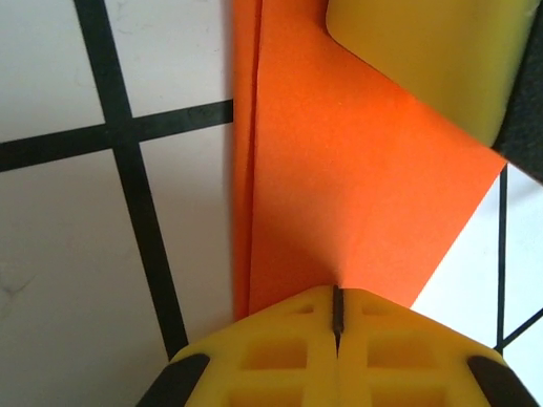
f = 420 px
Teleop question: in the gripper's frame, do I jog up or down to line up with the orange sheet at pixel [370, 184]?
up
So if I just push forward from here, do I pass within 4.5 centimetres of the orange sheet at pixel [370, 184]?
yes
